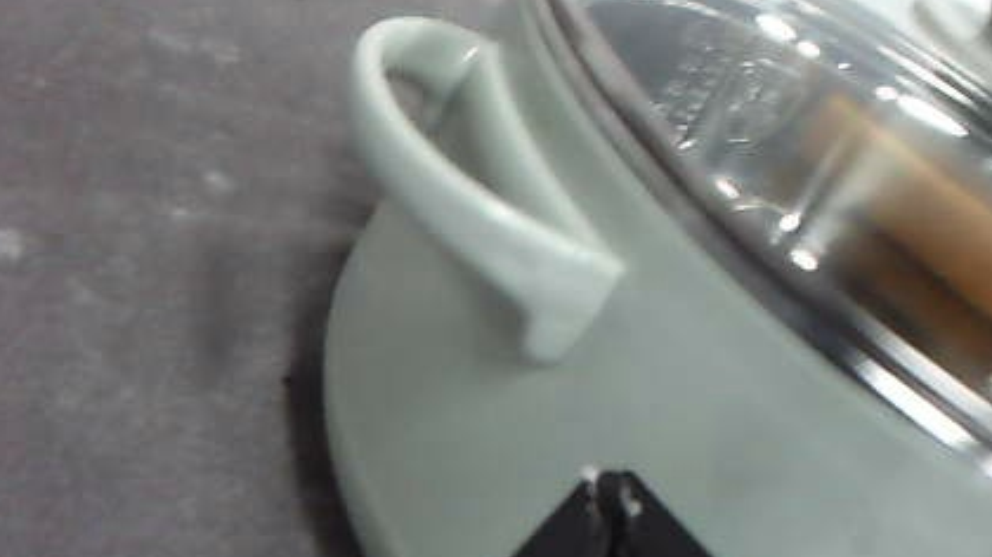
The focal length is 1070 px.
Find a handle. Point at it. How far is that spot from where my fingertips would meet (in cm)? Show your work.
Where the fingertips would meet: pixel (610, 508), depth ≈ 13.3 cm
Handle: pixel (558, 277), depth ≈ 17.9 cm
Forward = object depth - fingertip depth = 17.9 - 13.3 = 4.6 cm
Right of the fingertips ≈ -0.9 cm
Down from the fingertips ≈ -2.9 cm
Total distance = √(forward² + right² + down²) = √(4.6² + (-0.9)² + (-2.9)²) = 5.5 cm
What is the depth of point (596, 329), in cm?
18.6
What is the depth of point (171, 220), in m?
0.32
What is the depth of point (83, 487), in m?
0.24
